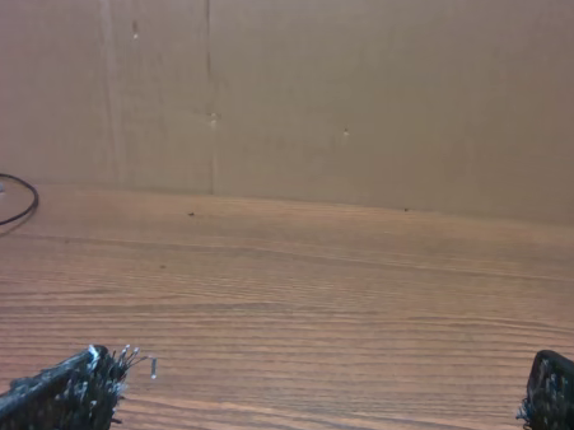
<question>Estimate the distance between the camera and the surface at 154,141.
(A) 1238 mm (B) 4680 mm (C) 2407 mm (D) 636 mm</question>
<answer>(D) 636 mm</answer>
<question>Estimate the distance between the camera and the surface at 491,369.
(A) 102 mm (B) 183 mm (C) 330 mm</question>
<answer>(C) 330 mm</answer>
<question>Estimate the distance between the camera and the surface at 553,378.
(A) 39 mm (B) 78 mm</question>
<answer>(B) 78 mm</answer>
<question>Estimate the distance between the camera and the surface at 364,107.
(A) 574 mm (B) 359 mm</question>
<answer>(A) 574 mm</answer>
<question>Estimate the distance between the camera and the surface at 437,266.
(A) 824 mm (B) 275 mm (C) 477 mm (D) 1426 mm</question>
<answer>(C) 477 mm</answer>
<question>Estimate the distance between the camera and the surface at 88,12.
(A) 409 mm (B) 575 mm (C) 292 mm (D) 807 mm</question>
<answer>(B) 575 mm</answer>
